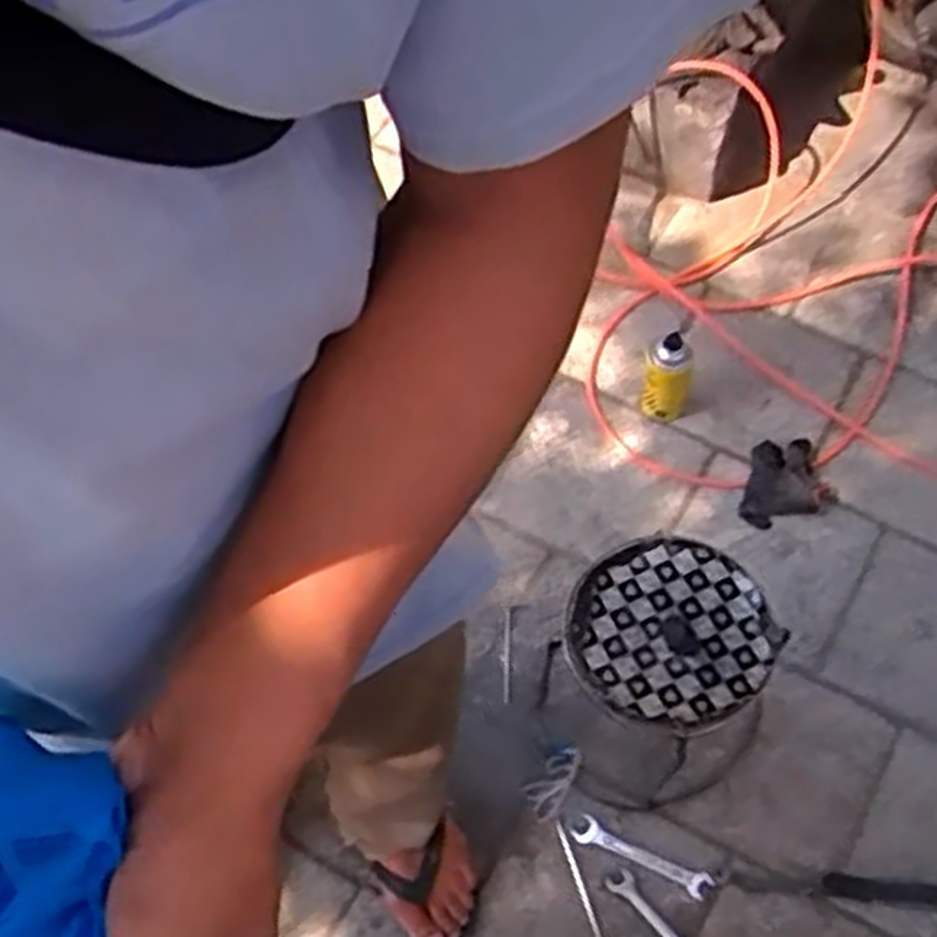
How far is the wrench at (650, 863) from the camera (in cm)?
128.2
